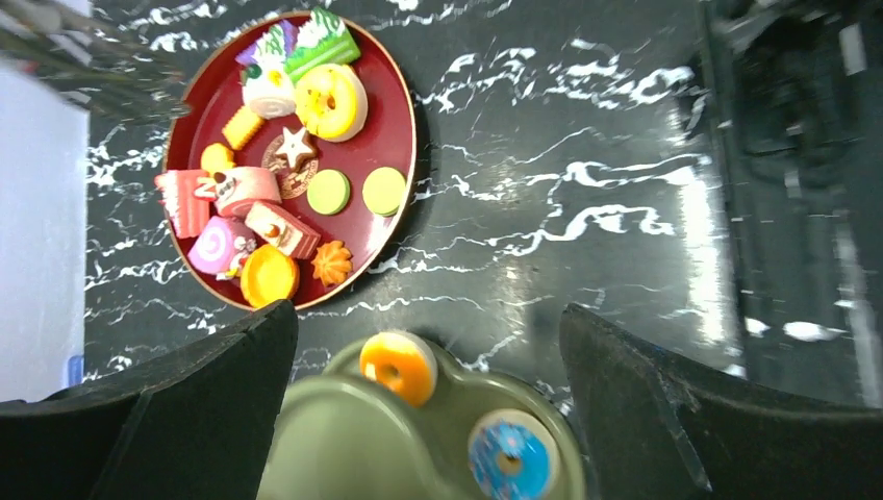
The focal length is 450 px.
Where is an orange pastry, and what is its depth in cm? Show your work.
Pixel: (332, 265)
Edges: (330, 242), (333, 285)
Size in the image = √((333 − 330)² + (285 − 242)²) = 43 px
Real size ≈ 4.1 cm
Distance from the camera = focal length × real size / size in the image = 450 × 4.1 / 43 = 42.9 cm
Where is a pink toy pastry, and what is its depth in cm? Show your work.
Pixel: (280, 228)
Edges: (251, 208), (312, 251)
Size in the image = √((312 − 251)² + (251 − 208)²) = 75 px
Real size ≈ 7.3 cm
Distance from the camera = focal length × real size / size in the image = 450 × 7.3 / 75 = 43.8 cm
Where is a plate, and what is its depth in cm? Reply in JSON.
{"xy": [381, 146], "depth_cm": 43.1}
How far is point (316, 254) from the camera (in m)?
0.45
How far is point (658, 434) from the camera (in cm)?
8.3
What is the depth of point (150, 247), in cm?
53.1
